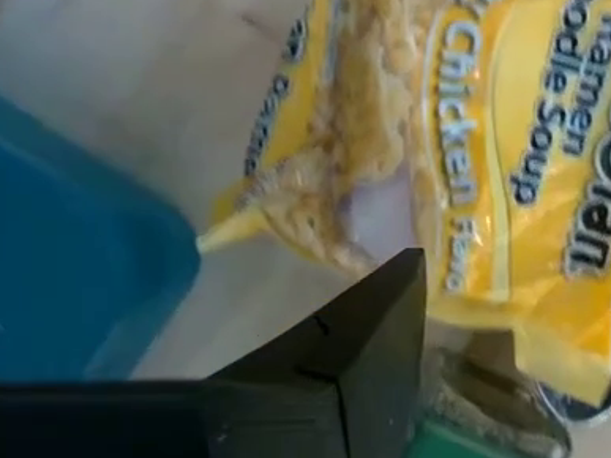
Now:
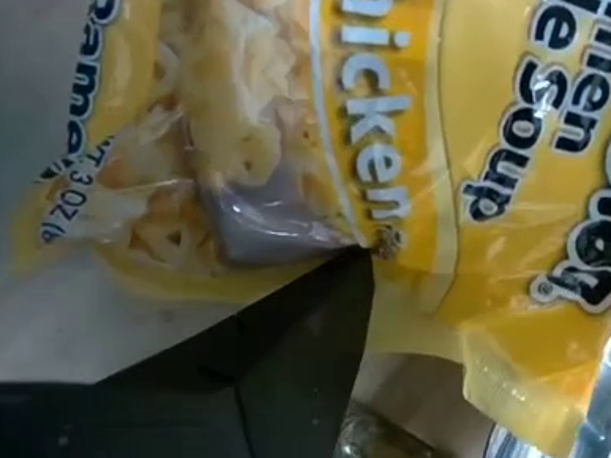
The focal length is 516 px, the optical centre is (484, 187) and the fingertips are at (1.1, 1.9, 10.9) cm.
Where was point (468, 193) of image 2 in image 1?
[512, 182]
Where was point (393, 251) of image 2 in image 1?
[468, 225]
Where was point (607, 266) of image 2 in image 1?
[600, 231]
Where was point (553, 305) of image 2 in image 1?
[573, 273]
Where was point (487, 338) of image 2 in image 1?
[529, 308]
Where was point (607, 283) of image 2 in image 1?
[603, 248]
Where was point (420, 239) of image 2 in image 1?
[484, 215]
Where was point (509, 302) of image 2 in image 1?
[546, 269]
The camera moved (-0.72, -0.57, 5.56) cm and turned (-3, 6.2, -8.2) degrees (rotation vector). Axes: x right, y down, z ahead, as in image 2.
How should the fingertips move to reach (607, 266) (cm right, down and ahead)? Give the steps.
Same point in image 1: (600, 231)
Lens distortion: small
Without the rotation = (600, 231) rotated by (3, -6.2, 8.2) degrees = (537, 215)
Shift in x = 537 - 607 = -70 px
Pixels from centre = 537 - 484 = 53 px
Depth = (focal length * move right - pixels from centre * move ahead) / shift = (516 * (-0.72) - 53 * 5.56) / (-70) = (-371.52 - 294.68) / (-70) = -666.2 / (-70) = 9.5 cm
Right of the camera = (x - centre x) * depth / focal length = (607 - 484) * 9.5 / 516 = 2.3 cm
Down from the camera = (y - centre y) * depth / focal length = (266 - 187) * 9.5 / 516 = 1.5 cm
Offset = (right, down, depth) - fingertips = (2.3, 1.5, 9.5) - (1.1, 1.9, 10.9) = (1.2, -0.4, -1.4) cm
Between the fingers? yes
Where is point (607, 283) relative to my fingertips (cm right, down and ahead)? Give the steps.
Same point in image 1: (603, 248)
Lens distortion: small
Without the rotation = (603, 248) rotated by (3, -6.2, 8.2) degrees = (537, 232)
Shift in x = 537 - 607 = -70 px
Pixels from centre = 537 - 484 = 53 px
Depth = (focal length * move right - pixels from centre * move ahead) / shift = (516 * (-0.72) - 53 * 5.56) / (-70) = (-371.52 - 294.68) / (-70) = -666.2 / (-70) = 9.5 cm
Right of the camera = (x - centre x) * depth / focal length = (607 - 484) * 9.5 / 516 = 2.3 cm
Down from the camera = (y - centre y) * depth / focal length = (283 - 187) * 9.5 / 516 = 1.8 cm
Offset = (right, down, depth) - fingertips = (2.3, 1.8, 9.5) - (1.1, 1.9, 10.9) = (1.2, -0.1, -1.4) cm
Between the fingers? yes
